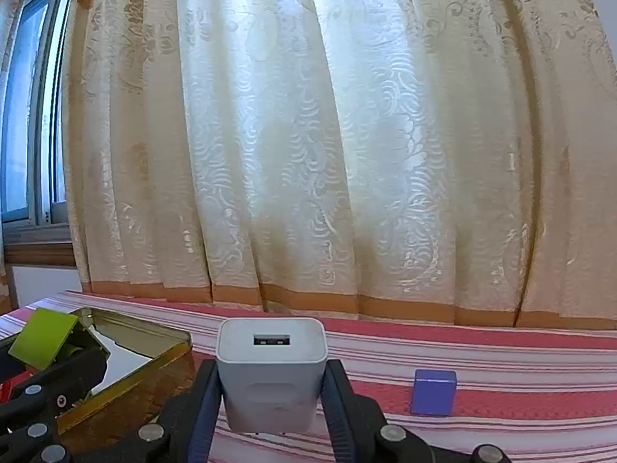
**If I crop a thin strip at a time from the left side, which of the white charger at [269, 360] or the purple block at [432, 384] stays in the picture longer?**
the purple block

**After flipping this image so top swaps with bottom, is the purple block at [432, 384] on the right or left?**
right

